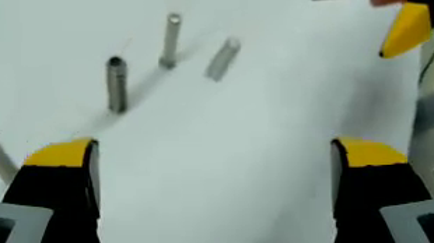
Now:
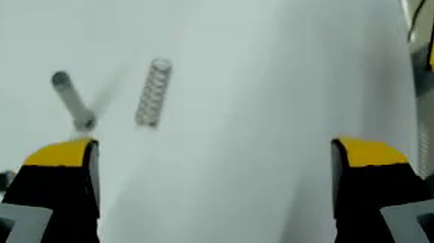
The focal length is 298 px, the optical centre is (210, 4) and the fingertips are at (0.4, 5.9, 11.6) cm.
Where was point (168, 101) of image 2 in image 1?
[231, 71]
